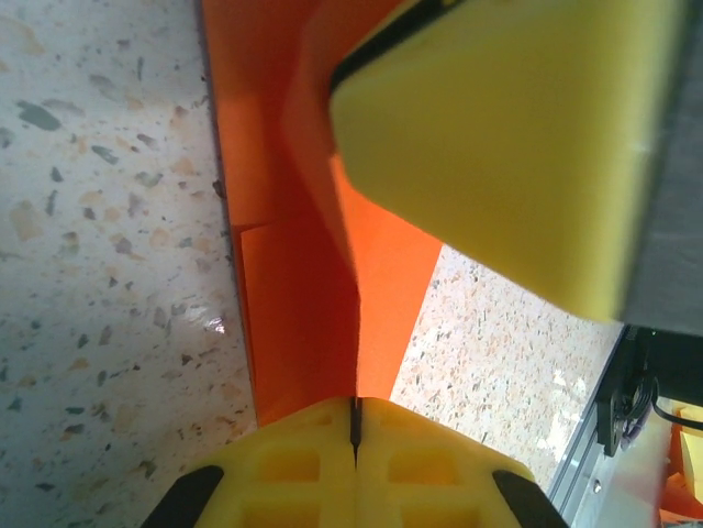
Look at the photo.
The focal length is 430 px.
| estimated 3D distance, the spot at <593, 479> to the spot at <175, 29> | 40 centimetres |
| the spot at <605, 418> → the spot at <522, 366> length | 18 centimetres |
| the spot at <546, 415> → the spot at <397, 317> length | 17 centimetres |
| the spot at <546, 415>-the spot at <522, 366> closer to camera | the spot at <522, 366> |
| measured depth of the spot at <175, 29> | 7 centimetres |
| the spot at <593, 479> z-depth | 33 centimetres |
